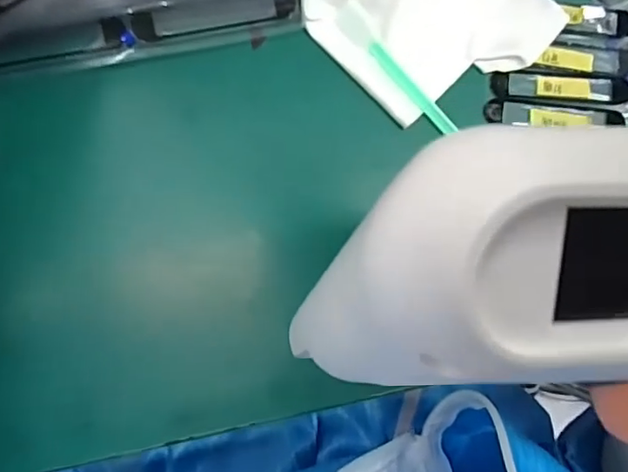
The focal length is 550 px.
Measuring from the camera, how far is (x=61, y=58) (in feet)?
0.919

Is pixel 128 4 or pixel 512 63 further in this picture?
pixel 512 63

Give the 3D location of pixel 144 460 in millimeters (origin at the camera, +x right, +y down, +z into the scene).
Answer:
(-105, 139, 352)

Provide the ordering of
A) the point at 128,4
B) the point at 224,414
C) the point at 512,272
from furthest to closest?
the point at 224,414 > the point at 128,4 > the point at 512,272

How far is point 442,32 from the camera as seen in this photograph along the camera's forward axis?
0.931 feet

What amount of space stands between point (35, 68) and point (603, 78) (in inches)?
11.84

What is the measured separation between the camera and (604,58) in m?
0.295

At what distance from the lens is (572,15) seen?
11.54 inches

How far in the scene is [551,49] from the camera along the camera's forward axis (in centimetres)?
29.3

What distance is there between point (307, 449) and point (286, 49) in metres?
0.231

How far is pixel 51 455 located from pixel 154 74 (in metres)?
0.197

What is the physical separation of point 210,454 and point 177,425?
0.068 m

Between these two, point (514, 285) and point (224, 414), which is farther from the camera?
point (224, 414)

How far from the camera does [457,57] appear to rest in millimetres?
288

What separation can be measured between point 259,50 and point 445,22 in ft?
0.327

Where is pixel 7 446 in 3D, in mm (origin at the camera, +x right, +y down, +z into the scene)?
(-147, 101, 276)

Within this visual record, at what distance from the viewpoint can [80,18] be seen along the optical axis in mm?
250

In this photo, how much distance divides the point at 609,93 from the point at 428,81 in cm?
10.4

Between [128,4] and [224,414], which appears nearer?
[128,4]

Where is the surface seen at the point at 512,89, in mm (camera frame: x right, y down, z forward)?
(111, -82, 296)

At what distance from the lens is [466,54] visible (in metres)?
0.288

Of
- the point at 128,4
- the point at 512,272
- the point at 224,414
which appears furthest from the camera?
the point at 224,414

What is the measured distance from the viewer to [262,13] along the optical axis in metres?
0.281
